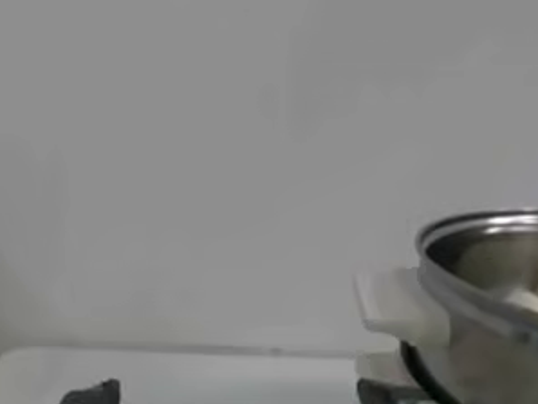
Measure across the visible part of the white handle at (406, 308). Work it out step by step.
Actual size ≈ 4.4 cm
Opposite edges: (360, 308), (441, 308)
Size in pixels = 441 − 360 = 81 px
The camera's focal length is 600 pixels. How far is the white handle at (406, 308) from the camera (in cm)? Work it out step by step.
Depth = focal length × actual size ÷ size in pixels = 600 × 4.4 ÷ 81 = 32.6 cm
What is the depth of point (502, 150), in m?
0.625
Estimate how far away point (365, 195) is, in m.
0.654
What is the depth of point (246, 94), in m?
0.635
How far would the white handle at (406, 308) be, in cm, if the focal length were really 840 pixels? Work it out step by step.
Depth = focal length × actual size ÷ size in pixels = 840 × 4.4 ÷ 81 = 45.6 cm
